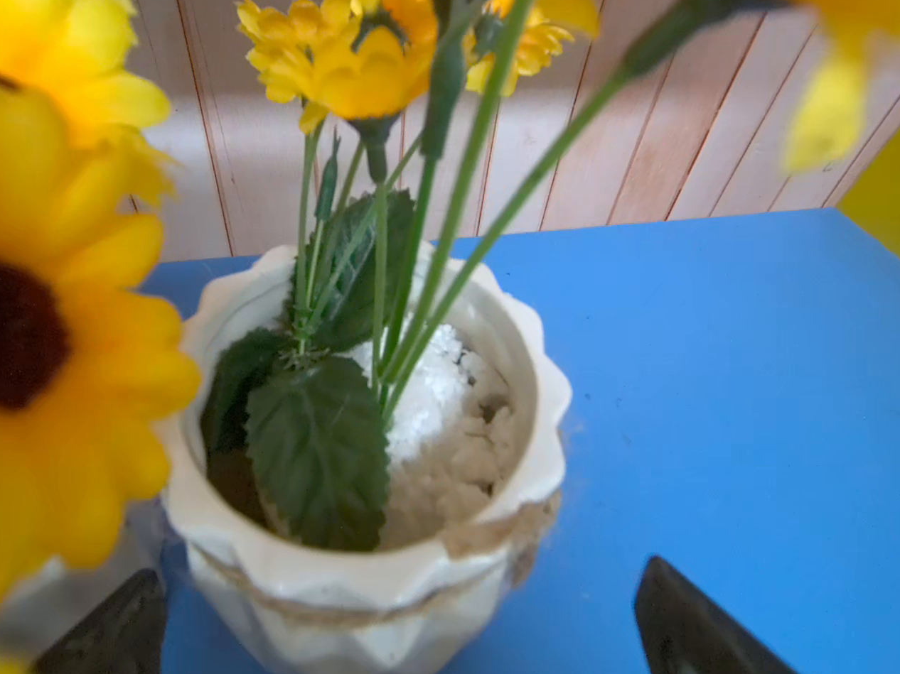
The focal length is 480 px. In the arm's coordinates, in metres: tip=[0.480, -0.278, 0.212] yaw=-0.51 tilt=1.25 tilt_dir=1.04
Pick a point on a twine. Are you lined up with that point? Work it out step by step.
Twine: at (519, 530)
Where the gripper would land, going straight down: (401, 582)
Gap right in the image ≈ 0.018 m
Gap up in the image ≈ 0.001 m
Image right, in the arm's axes = (cos(yaw), sin(yaw)) = (cos(-0.51), sin(-0.51)) = (0.873, -0.488)
Image up, in the arm's axes = (-sin(yaw), cos(yaw)) = (0.488, 0.873)
Move = gap right * image right + gap up * image up = 0.018 * (0.873, -0.488) + 0.001 * (0.488, 0.873) = (0.016, -0.008) m
Goal = tip + move = (0.480, -0.278) + (0.016, -0.008) = (0.496, -0.286) m
Distance to move = sqrt(0.016^2 + (-0.008)^2) = 0.018 m
Lined up (within 0.02 m)? 0.018 < 0.02, so yes
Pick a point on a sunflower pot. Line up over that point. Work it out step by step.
Sunflower pot: at (357, 623)
Where the gripper would land, going straight down: (401, 582)
Gap right in the image ≈ -0.008 m
Gap up in the image ≈ -0.010 m
Image right, in the arm's axes = (cos(yaw), sin(yaw)) = (cos(-0.51), sin(-0.51)) = (0.873, -0.488)
Image up, in the arm's axes = (-sin(yaw), cos(yaw)) = (0.488, 0.873)
Move = gap right * image right + gap up * image up = -0.008 * (0.873, -0.488) + (-0.010) * (0.488, 0.873) = (-0.012, -0.005) m
Goal = tip + move = (0.480, -0.278) + (-0.012, -0.005) = (0.468, -0.283) m
Distance to move = sqrt((-0.012)^2 + (-0.005)^2) = 0.013 m
Lined up before moving (within 0.02 m)? 0.013 < 0.02, so yes
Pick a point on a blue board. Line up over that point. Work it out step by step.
Blue board: at (817, 439)
Where the gripper would land, going straight down: (401, 582)
Gap right in the image ≈ 0.162 m
Gap up in the image ≈ 0.063 m
Image right, in the arm's axes = (cos(yaw), sin(yaw)) = (cos(-0.51), sin(-0.51)) = (0.873, -0.488)
Image up, in the arm's axes = (-sin(yaw), cos(yaw)) = (0.488, 0.873)
Move = gap right * image right + gap up * image up = 0.162 * (0.873, -0.488) + 0.063 * (0.488, 0.873) = (0.172, -0.024) m
Goal = tip + move = (0.480, -0.278) + (0.172, -0.024) = (0.652, -0.302) m
Distance to move = sqrt(0.172^2 + (-0.024)^2) = 0.174 m
Lined up before moving (within 0.02 m)? 0.174 >= 0.02, so no
